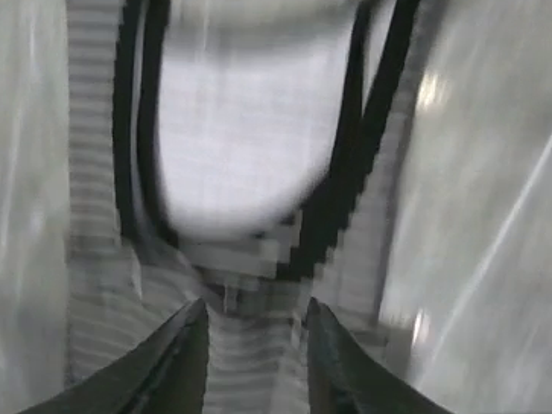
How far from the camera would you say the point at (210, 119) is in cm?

32.9 cm

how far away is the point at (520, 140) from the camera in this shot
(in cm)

26.4 cm

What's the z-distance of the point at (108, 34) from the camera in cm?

35.4 cm

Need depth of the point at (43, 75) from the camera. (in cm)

37.8 cm

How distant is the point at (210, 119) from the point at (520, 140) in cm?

15.9 cm

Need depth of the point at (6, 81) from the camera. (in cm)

39.2 cm

